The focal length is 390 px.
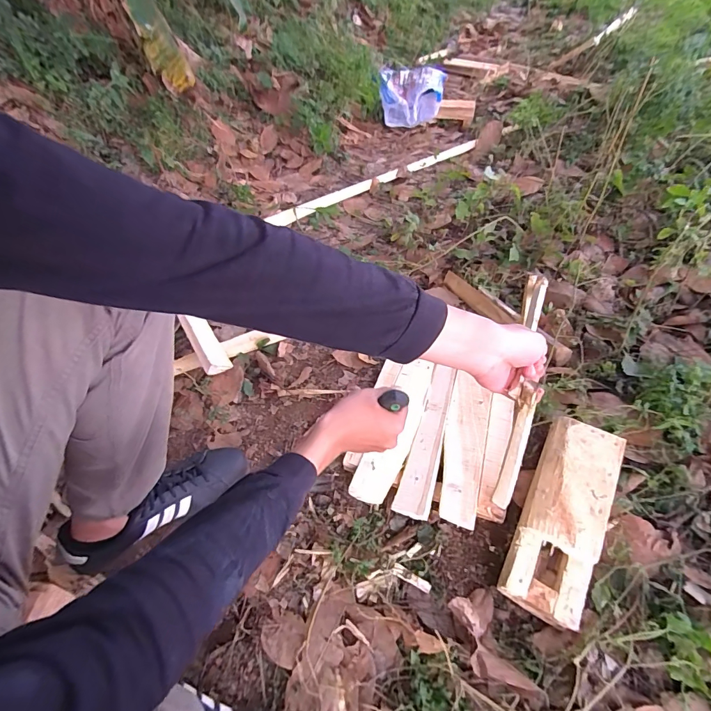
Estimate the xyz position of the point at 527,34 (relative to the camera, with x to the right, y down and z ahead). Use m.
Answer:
(0.955, -1.784, 2.164)

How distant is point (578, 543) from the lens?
1.645 ft

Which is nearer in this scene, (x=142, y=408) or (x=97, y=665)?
(x=97, y=665)

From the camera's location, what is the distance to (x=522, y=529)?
21.08 inches

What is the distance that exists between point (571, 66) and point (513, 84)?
1.199ft

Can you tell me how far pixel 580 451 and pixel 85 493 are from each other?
26.24 inches

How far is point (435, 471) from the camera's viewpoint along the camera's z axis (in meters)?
0.619

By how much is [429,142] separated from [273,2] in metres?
1.428

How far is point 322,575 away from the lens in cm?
55.9

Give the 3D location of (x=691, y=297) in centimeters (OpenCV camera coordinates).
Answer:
(73.0, -12.6, 84.5)

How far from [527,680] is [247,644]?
349 millimetres

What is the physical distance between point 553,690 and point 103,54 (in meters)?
1.852

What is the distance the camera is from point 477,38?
214.6 cm

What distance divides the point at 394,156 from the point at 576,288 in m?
0.949

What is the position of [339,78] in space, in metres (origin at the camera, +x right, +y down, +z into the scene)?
(-0.063, -1.112, 1.564)

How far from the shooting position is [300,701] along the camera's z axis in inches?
18.55

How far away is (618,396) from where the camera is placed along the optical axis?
2.251 feet

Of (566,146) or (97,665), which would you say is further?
(566,146)

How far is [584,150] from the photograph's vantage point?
128.6 cm

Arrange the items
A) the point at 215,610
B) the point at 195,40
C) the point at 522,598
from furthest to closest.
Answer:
the point at 195,40
the point at 522,598
the point at 215,610

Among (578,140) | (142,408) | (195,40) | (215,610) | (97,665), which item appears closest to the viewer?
(97,665)

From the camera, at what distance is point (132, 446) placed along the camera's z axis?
1.553ft
